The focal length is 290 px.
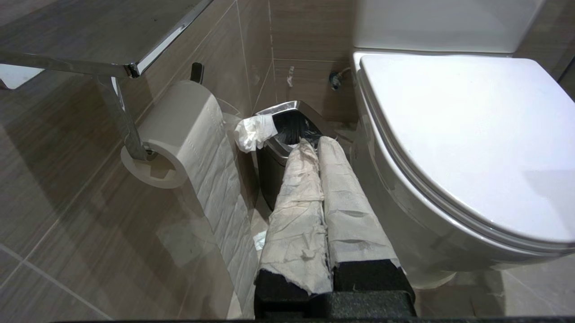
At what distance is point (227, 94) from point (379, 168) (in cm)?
34.1

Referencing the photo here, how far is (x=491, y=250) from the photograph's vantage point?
1.281 feet

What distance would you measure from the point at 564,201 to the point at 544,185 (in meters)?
0.030

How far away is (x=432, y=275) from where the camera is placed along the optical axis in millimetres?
658

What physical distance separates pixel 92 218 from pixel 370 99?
0.507 metres

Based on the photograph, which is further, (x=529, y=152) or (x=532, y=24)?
(x=532, y=24)

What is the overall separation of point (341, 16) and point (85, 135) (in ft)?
2.907

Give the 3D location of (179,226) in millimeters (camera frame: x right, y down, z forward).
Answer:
(-162, 96, 454)

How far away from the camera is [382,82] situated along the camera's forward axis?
0.591 meters

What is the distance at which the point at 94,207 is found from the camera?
0.915 feet

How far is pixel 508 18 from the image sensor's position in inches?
25.97

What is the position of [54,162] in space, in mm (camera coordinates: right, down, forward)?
(-184, -2, 233)

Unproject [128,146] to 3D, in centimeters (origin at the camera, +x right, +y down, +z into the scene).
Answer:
(-12.6, -1.5, 23.5)

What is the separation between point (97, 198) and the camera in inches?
11.09

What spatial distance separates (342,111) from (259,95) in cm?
41.8

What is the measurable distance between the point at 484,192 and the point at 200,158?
1.254ft

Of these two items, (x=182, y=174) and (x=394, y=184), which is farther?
(x=394, y=184)

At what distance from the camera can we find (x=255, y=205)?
2.959 ft

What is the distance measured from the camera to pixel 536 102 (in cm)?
53.9

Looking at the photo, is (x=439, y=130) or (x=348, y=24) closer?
(x=439, y=130)

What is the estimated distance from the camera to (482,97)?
55.3cm

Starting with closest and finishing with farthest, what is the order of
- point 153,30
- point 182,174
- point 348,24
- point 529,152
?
point 153,30 < point 182,174 < point 529,152 < point 348,24

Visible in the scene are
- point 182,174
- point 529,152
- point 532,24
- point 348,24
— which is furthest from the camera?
point 348,24
